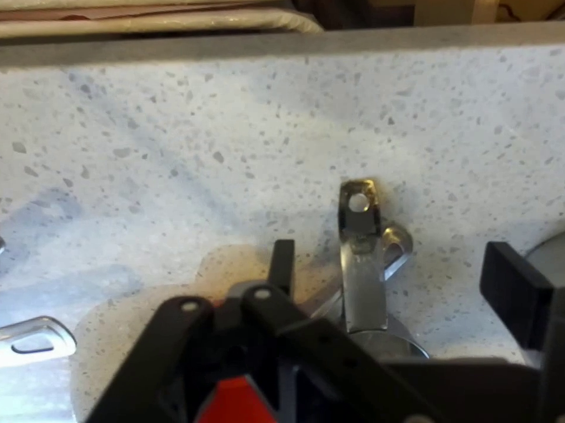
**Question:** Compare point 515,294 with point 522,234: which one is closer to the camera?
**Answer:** point 515,294

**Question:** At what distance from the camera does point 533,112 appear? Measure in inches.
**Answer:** 6.4 in

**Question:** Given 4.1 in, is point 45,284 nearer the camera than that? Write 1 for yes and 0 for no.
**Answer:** 0

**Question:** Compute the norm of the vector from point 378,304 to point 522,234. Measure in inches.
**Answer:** 3.3 in

